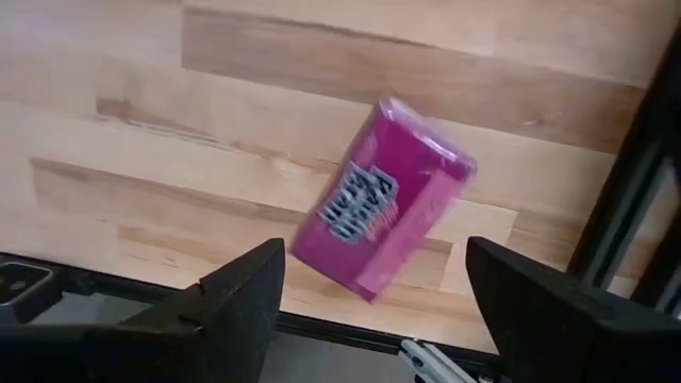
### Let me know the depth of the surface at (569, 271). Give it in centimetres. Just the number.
25.9

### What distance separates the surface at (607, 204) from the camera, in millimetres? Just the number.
237

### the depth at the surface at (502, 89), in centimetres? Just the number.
22.7

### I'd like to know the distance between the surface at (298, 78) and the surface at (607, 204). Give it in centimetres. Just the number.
23.0

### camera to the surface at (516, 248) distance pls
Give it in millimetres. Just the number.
262

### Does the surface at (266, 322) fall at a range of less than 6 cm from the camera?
Nope

